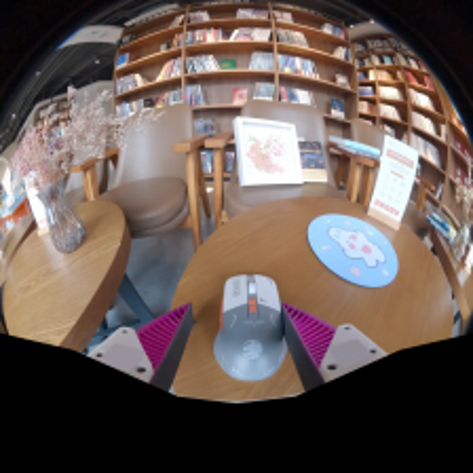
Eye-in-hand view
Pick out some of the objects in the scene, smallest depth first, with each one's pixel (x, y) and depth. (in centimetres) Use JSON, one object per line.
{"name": "round blue mouse pad", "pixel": [351, 248], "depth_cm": 28.4}
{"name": "white framed picture", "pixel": [267, 150], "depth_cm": 70.3}
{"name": "book", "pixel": [313, 163], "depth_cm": 77.7}
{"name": "brown leather chair", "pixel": [309, 123], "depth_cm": 77.9}
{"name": "brown leather chair", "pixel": [157, 182], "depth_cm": 81.3}
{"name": "book", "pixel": [265, 91], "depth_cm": 129.3}
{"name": "book", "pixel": [336, 108], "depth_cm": 136.3}
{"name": "book", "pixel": [239, 96], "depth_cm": 148.7}
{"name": "book", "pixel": [205, 155], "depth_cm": 172.4}

